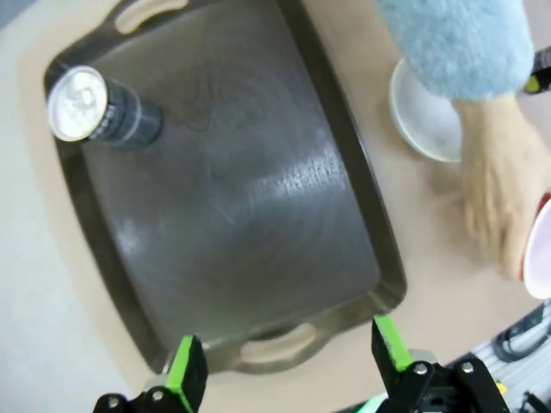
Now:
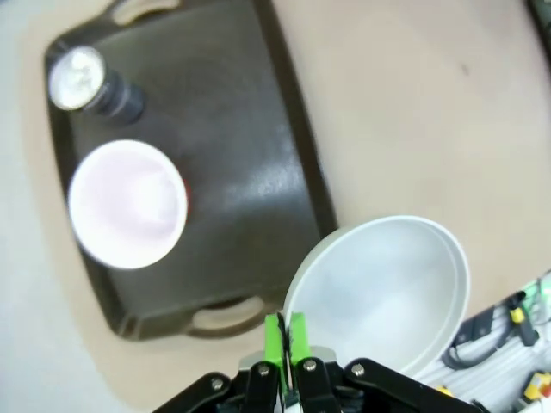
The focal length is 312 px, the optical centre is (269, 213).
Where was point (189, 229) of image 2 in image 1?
[230, 256]
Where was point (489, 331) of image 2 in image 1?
[540, 319]
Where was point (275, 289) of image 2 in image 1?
[328, 312]
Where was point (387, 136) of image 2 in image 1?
[437, 129]
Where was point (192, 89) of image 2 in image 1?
[215, 97]
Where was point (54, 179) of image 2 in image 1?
[72, 214]
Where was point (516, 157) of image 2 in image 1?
out of view
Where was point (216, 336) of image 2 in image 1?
[270, 370]
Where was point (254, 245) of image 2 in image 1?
[304, 267]
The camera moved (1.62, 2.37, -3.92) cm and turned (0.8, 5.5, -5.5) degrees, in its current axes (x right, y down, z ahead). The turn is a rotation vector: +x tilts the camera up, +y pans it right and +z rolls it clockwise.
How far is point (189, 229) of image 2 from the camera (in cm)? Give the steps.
In image 1: (230, 256)
Lens distortion: small
Corrected for the turn = (230, 256) rotated by (-0.8, -5.5, 5.5) degrees = (195, 256)
Disparity in y = 256 - 229 = 27 px
Pixels from centre = 256 - 213 = 43 px
Depth = (focal length * move down - pixels from centre * move ahead) / disparity = (312 * 2.37 - 43 * (-3.92)) / 27 = (739.44 - (-168.56)) / 27 = 908 / 27 = 33.6 cm
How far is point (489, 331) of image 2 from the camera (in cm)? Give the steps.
In image 1: (540, 319)
Lens distortion: too large to triangulate
Estimated depth: about 53.7 cm
